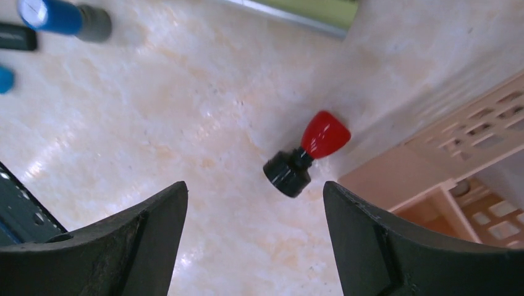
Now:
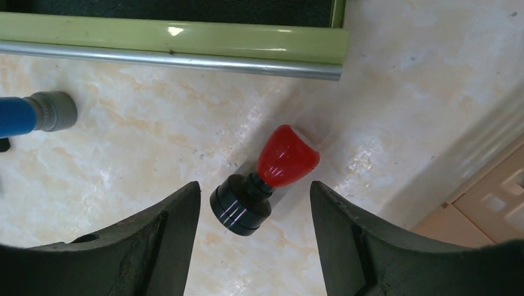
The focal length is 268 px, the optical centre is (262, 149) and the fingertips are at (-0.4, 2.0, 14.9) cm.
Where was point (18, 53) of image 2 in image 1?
out of view
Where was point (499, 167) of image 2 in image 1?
[443, 124]
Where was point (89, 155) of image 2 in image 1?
[113, 71]
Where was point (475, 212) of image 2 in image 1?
[420, 149]
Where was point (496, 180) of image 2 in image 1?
[439, 129]
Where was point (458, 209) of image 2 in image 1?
[409, 148]
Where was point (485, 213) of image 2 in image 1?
[426, 149]
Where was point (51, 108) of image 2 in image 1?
[93, 20]
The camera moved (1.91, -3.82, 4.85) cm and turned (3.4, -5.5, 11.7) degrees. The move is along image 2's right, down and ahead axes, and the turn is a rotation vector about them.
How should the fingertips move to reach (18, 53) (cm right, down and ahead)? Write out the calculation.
In image 1: out of view, so can't triangulate
Estimated depth ≈ 14.0 cm
Right of the camera ≈ -12.9 cm
Down from the camera ≈ -5.1 cm
Offset = (right, down, depth) − fingertips = (-12.9, -5.1, 14.0) − (-0.4, 2.0, 14.9) = (-12.5, -7.1, -0.9) cm
Between the fingers? no
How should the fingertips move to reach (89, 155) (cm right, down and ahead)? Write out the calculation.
In image 1: (113, 71)
Lens distortion: small
With the camera's turn undone = (113, 71) rotated by (-3.4, 5.5, -11.7) degrees = (136, 118)
Disparity in x = 136 − 89 = 47 px
Pixels from centre = 136 − 262 = -126 px
Depth = (focal length × move right − pixels from centre × move ahead) ÷ disparity = (268 × 1.91 − (-126) × 4.85) ÷ 47 = (511.88 − (-611.1)) ÷ 47 = 1122.98 ÷ 47 = 23.9 cm
Right of the camera ≈ -15.7 cm
Down from the camera ≈ 0.5 cm
Offset = (right, down, depth) − fingertips = (-15.7, 0.5, 23.9) − (-0.4, 2.0, 14.9) = (-15.3, -1.5, 9.0) cm
Between the fingers? no
